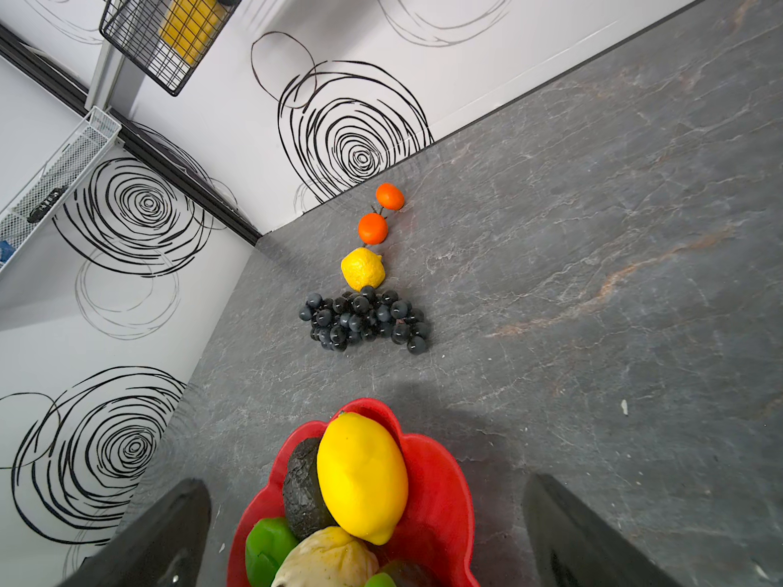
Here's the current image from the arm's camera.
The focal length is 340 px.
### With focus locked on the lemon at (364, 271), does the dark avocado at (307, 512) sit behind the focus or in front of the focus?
in front of the focus

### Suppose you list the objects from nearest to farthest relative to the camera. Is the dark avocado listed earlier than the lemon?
yes

